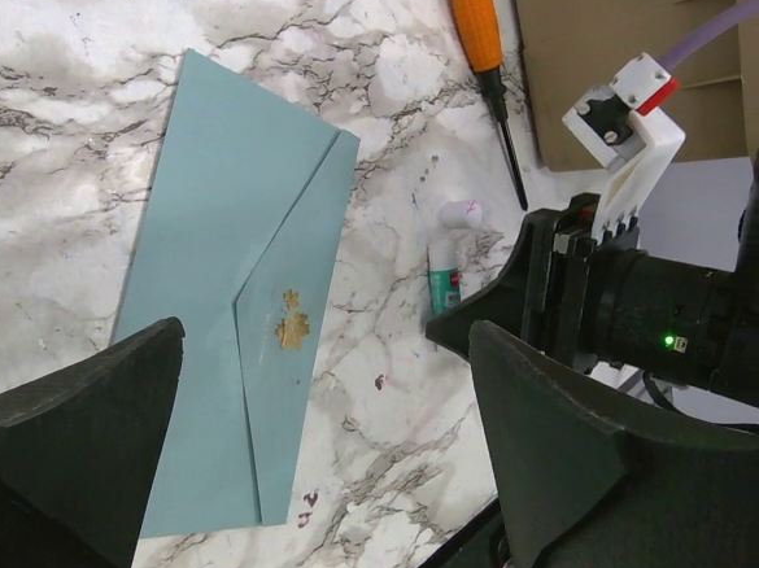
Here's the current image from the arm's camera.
Distance the end effector must still advance to draw even with the green glue stick at pixel 443,275 (inches)? Digits only. -> 5.5
Is the orange-handled screwdriver at pixel 471,1 less than 5 inches from the gripper's fingertips? -> No
How far the fingers are from the envelope at pixel 249,193 (inches)? Digits only. -> 5.1
In the left-right direction, how far is the green glue stick at pixel 443,275 from the fingers (inches)? -> 2.8 right
